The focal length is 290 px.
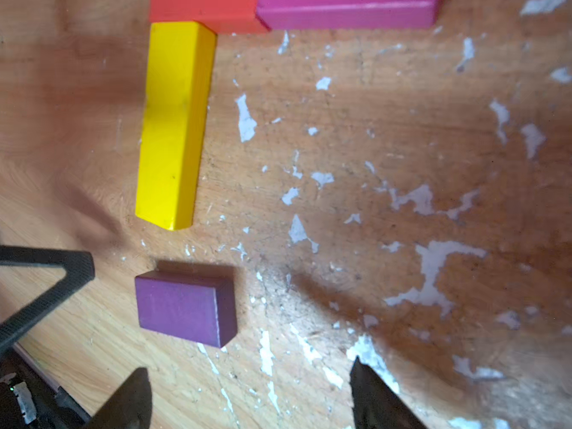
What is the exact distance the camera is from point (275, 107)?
12.8 cm

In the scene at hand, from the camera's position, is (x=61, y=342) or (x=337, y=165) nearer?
(x=337, y=165)

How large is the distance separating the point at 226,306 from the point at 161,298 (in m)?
0.039

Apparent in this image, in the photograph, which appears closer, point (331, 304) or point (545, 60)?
point (545, 60)

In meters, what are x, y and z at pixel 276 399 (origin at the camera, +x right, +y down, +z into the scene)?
(-0.006, 0.085, 0.141)

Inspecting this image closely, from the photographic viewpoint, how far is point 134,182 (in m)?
0.170

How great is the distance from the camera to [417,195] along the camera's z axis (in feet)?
0.358

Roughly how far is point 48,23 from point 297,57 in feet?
0.668

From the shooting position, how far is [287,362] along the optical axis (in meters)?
0.136

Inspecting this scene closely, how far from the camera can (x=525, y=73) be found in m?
0.095

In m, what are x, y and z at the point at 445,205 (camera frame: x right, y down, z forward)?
(0.053, -0.003, 0.106)

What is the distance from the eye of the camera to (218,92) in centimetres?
13.9

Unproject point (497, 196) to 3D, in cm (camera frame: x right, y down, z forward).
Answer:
(6.6, -0.5, 10.0)

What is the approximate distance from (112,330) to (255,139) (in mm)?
166

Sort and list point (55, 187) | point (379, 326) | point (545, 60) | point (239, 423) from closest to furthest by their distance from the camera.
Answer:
point (545, 60) → point (379, 326) → point (239, 423) → point (55, 187)

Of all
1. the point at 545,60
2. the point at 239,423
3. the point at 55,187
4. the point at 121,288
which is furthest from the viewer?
the point at 55,187

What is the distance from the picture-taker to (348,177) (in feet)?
0.388

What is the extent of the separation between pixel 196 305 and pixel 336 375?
71 millimetres

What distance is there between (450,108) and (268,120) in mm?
68

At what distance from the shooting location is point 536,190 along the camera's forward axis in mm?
97

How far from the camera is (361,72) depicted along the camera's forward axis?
0.113 metres

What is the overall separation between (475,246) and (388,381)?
5.8 centimetres

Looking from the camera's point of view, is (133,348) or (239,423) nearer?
(239,423)
